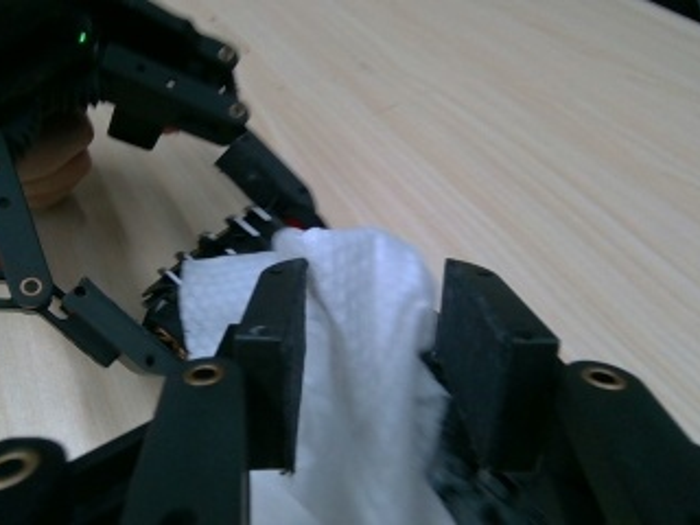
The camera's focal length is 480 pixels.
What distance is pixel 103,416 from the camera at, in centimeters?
~15.9 cm
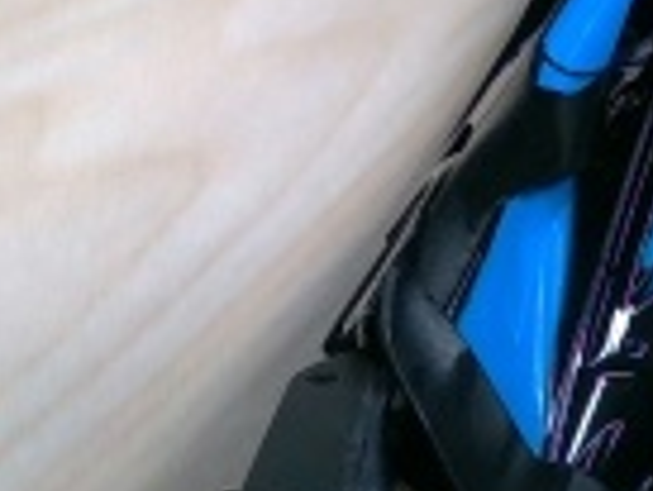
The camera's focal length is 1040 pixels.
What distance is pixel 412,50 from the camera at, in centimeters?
~17.3 cm
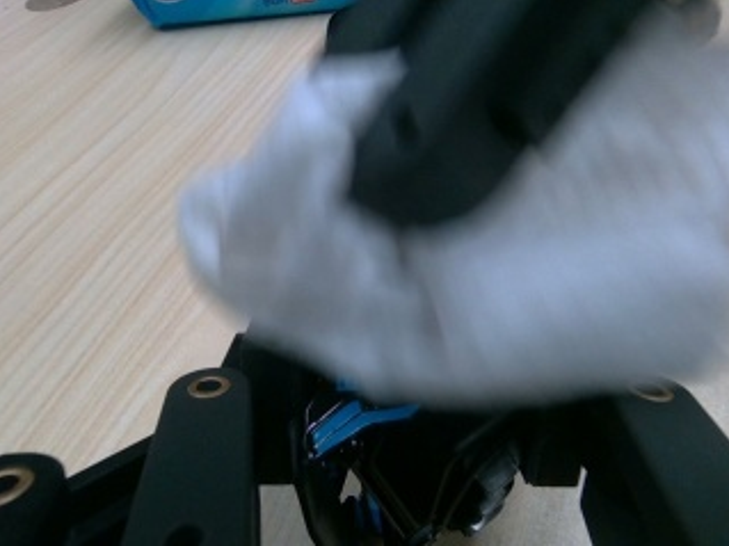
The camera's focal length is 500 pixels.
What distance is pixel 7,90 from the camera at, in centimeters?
~26.6 cm
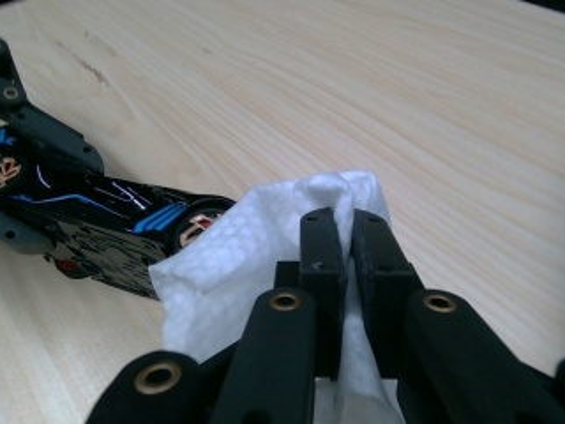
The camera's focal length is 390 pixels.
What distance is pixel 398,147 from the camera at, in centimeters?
~23.4 cm
